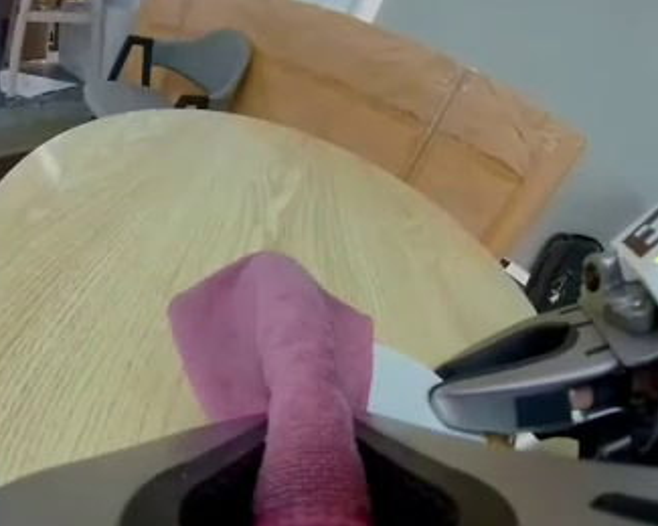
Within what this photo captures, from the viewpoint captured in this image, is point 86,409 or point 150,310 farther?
point 150,310

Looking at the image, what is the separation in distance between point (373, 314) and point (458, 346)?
0.09 m

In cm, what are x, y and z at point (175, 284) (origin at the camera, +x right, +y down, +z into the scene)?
(-9.6, 1.4, 17.6)

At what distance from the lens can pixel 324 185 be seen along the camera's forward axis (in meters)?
0.38

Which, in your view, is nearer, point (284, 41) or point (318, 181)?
point (318, 181)

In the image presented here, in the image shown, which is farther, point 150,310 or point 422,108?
point 422,108

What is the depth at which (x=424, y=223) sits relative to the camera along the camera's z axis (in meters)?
0.44

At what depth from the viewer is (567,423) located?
12.0 centimetres

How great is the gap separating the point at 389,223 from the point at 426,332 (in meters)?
0.17

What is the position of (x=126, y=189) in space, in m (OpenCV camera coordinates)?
(-0.168, -0.062, 0.218)

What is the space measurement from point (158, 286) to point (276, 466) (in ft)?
0.46

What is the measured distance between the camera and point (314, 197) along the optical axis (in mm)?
346

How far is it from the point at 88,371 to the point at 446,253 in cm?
39.1

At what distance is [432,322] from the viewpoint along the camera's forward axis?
0.869 feet

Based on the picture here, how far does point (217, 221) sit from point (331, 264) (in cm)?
10.3

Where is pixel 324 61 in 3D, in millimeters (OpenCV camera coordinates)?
(-5, -703, 944)

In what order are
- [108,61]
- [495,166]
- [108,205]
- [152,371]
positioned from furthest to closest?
[108,61]
[495,166]
[108,205]
[152,371]

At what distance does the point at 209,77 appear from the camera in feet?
3.56

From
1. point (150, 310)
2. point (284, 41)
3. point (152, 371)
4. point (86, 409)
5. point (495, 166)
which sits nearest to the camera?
point (86, 409)

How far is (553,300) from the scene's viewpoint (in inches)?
37.75

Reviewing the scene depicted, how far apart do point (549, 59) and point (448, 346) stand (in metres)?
1.16

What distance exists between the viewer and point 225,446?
74 millimetres

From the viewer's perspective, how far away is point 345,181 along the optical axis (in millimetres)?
426
